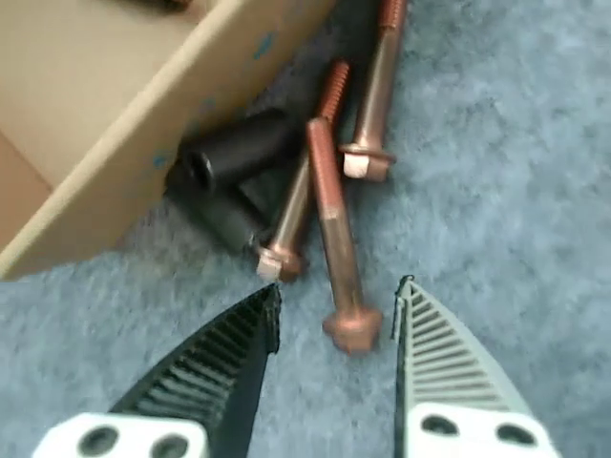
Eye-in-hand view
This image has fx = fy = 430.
camera range to the point at (587,50) - 14.9 centimetres
closer: the point at (278,47) or the point at (48,363) - the point at (278,47)
the point at (48,363)–the point at (355,221) distance - 14.2 centimetres
the point at (35,36) range from camera - 17.6 centimetres
the point at (216,224) camera depth - 15.1 centimetres
